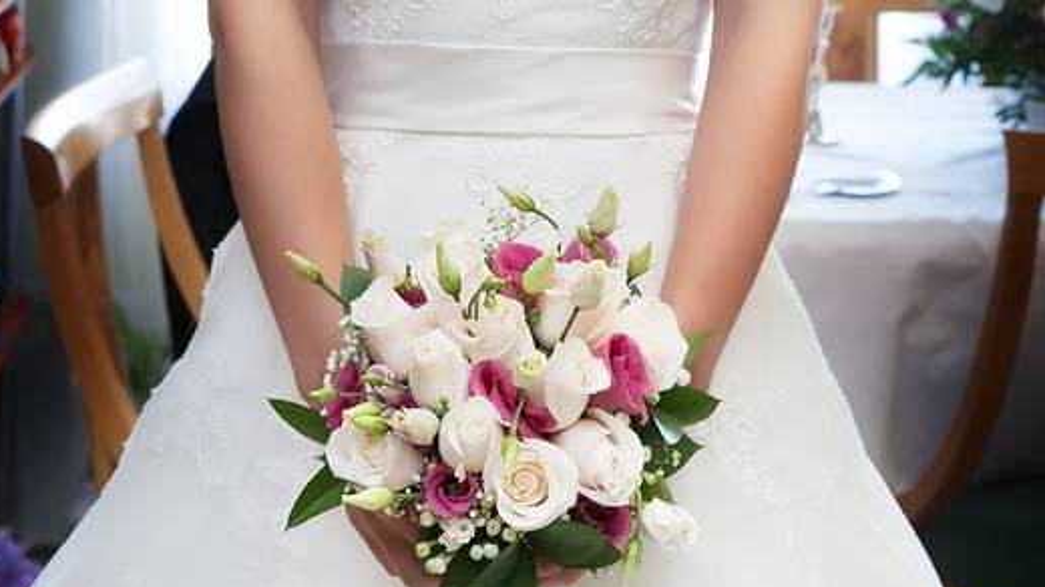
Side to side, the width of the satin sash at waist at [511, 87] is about 0.07 metres.
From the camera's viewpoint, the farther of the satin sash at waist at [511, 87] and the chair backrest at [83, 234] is the chair backrest.
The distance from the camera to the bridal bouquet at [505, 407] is 2.06 metres.
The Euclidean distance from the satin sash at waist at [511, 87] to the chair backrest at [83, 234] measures 1.03 metres.
